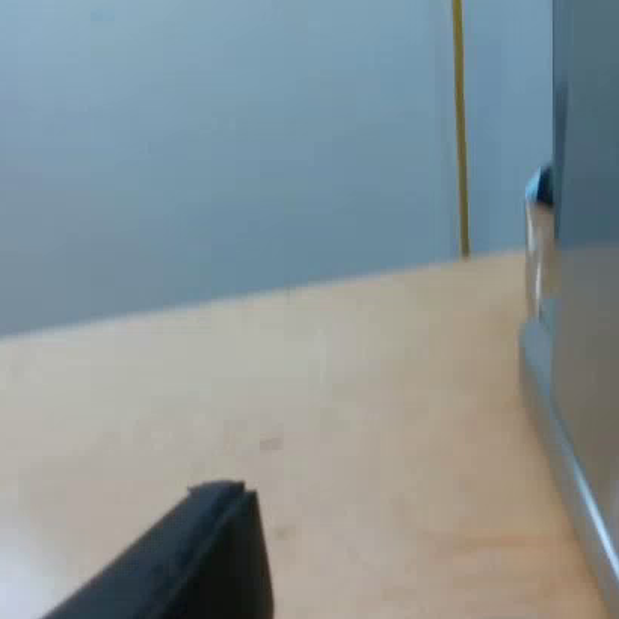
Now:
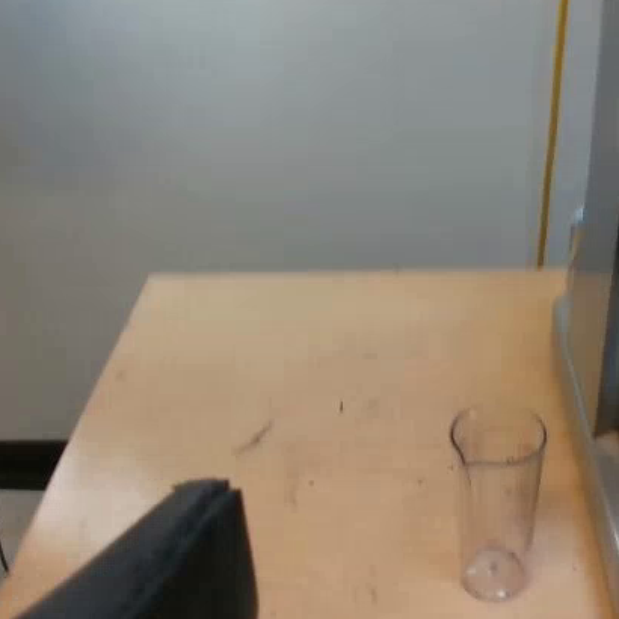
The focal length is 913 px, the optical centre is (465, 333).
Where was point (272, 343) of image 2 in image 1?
[123, 444]
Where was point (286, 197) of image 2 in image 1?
[138, 179]
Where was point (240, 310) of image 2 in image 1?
[73, 393]
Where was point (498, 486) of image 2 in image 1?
out of view
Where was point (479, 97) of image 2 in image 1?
[363, 22]
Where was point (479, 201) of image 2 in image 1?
[382, 152]
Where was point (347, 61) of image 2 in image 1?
out of view
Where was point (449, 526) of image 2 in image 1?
out of view
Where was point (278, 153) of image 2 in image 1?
[117, 125]
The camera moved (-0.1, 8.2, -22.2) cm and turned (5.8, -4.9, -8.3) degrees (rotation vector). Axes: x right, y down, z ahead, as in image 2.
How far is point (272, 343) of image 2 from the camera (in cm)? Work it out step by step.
In image 1: (123, 444)
Lens distortion: small
Corrected for the turn = (123, 444) rotated by (-5.8, 4.9, 8.3) degrees = (186, 490)
Shift in y = 490 - 343 = 147 px
Pixels from centre = 490 - 333 = 157 px
Depth = (focal length * move down - pixels from centre * move ahead) / shift = (913 * 8.2 - 157 * (-22.2)) / 147 = (7486.6 - (-3485.4)) / 147 = 10972 / 147 = 74.6 cm
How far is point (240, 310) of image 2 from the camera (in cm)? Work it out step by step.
In image 1: (73, 393)
Lens distortion: small
Corrected for the turn = (73, 393) rotated by (-5.8, 4.9, 8.3) degrees = (148, 432)
Shift in y = 432 - 310 = 122 px
Pixels from centre = 432 - 333 = 99 px
Depth = (focal length * move down - pixels from centre * move ahead) / shift = (913 * 8.2 - 99 * (-22.2)) / 122 = (7486.6 - (-2197.8)) / 122 = 9684.4 / 122 = 79.4 cm
